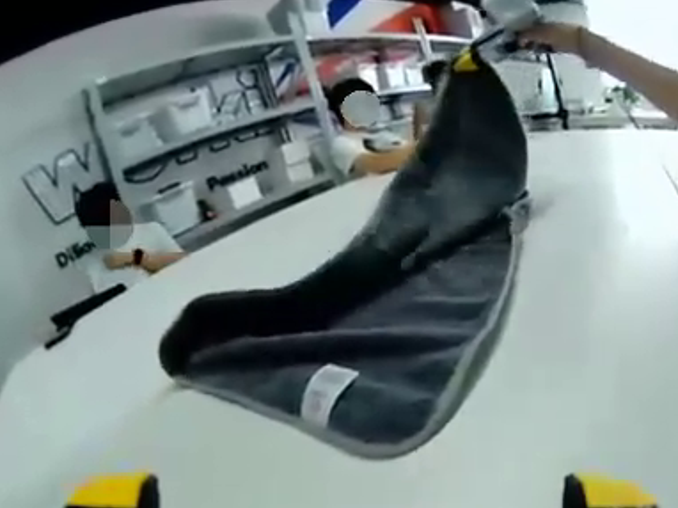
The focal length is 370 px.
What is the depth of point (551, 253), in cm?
40.9
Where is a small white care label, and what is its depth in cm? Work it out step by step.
Location: (329, 381)
Endpoints: (306, 420), (340, 366)
Span in the image = √((340 - 306)² + (420 - 366)²) = 64 px
Actual span ≈ 4.9 cm
Depth = focal length × actual span / span in the image = 370 × 4.9 / 64 = 28.3 cm
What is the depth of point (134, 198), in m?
2.349
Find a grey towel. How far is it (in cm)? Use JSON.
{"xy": [364, 352], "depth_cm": 30.6}
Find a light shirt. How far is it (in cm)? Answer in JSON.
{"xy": [148, 237], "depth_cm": 156.2}
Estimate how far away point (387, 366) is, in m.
0.286
